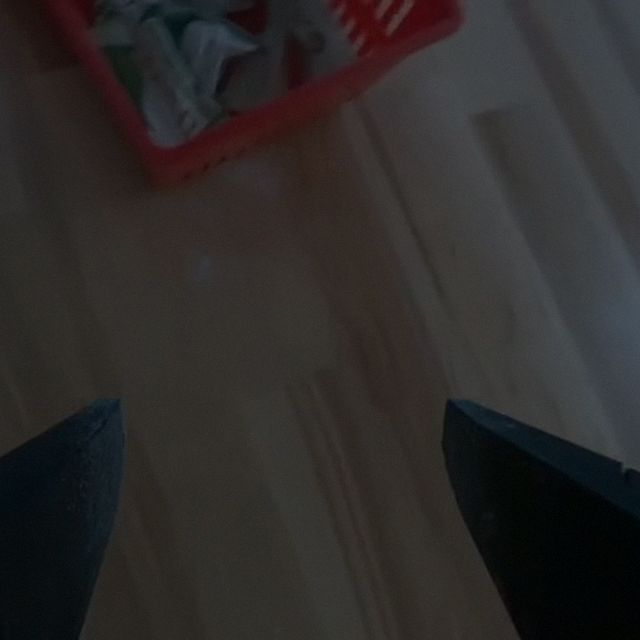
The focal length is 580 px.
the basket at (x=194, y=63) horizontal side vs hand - Left.
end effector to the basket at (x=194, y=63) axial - 111 millimeters.
